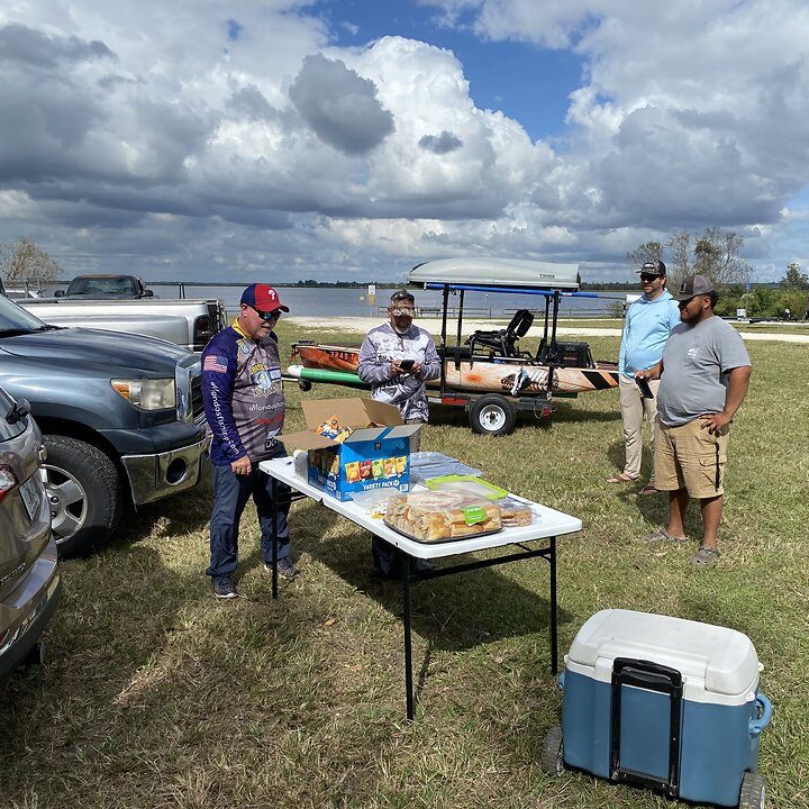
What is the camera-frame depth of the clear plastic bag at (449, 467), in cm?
432.0
